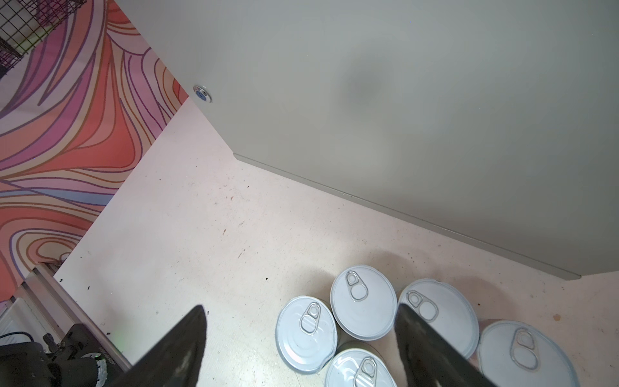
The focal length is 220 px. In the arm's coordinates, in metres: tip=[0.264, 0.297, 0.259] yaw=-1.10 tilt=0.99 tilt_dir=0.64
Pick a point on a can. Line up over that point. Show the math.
Can: pixel (364, 300)
Where the gripper would land: (333, 318)
Gap right in the image ≈ 0.037 m
Gap up in the image ≈ 0.016 m
Image right, in the arm's axes = (cos(yaw), sin(yaw)) = (cos(-1.10), sin(-1.10)) = (0.454, -0.891)
Image up, in the arm's axes = (-sin(yaw), cos(yaw)) = (0.891, 0.454)
Move = gap right · image right + gap up · image up = 0.037 · (0.454, -0.891) + 0.016 · (0.891, 0.454) = (0.031, -0.026) m
Target = tip + move = (0.264, 0.297) + (0.031, -0.026) = (0.295, 0.271) m
Length of the move = √(0.031² + (-0.026)²) = 0.040 m
Already lined up (within 0.02 m)? 0.040 ≥ 0.02, so no
